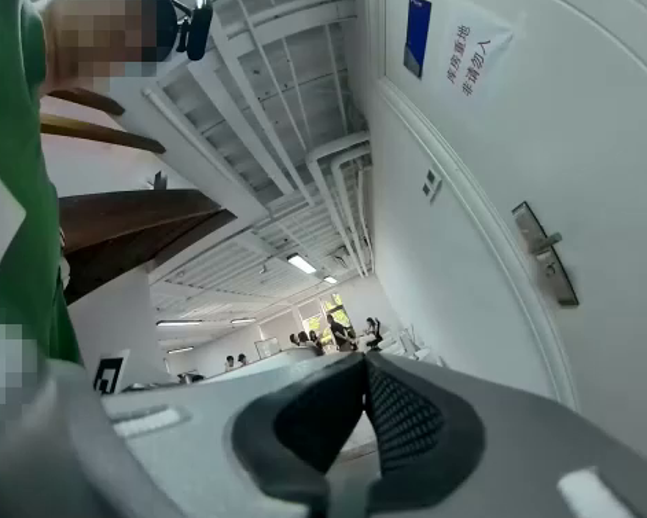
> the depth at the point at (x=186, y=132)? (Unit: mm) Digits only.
1015
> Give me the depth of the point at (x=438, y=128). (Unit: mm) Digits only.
592
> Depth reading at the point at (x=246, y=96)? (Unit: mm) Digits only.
895
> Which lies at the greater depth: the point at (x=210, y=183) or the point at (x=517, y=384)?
point at (x=210, y=183)
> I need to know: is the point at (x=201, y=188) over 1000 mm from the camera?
Yes.
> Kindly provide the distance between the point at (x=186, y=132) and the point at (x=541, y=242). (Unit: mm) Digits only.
1682
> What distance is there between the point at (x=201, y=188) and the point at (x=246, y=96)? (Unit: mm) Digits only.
778
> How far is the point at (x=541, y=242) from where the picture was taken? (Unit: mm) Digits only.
361
